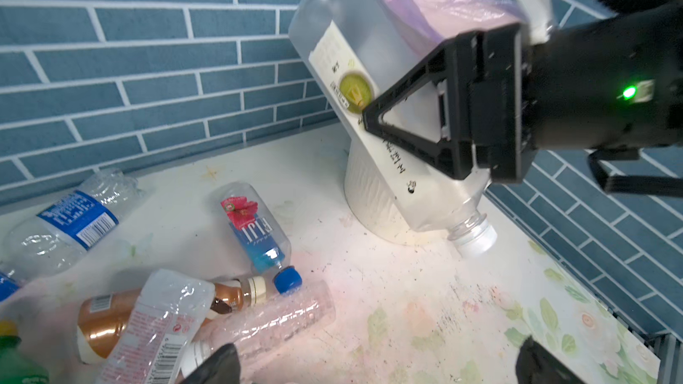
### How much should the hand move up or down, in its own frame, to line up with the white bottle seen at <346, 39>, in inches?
Go 3.4 in up.

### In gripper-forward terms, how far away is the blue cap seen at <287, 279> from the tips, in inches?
Approx. 8.3 in.

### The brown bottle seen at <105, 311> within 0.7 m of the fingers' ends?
yes

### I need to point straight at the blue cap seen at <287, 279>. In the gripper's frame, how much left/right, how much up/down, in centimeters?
Shift 10.8 cm left and 16.5 cm down.

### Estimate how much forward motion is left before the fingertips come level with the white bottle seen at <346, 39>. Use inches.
Close to 6.7 in.

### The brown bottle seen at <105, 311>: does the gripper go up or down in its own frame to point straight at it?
Go down.

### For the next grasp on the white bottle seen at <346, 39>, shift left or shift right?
It's left for the white bottle seen at <346, 39>.

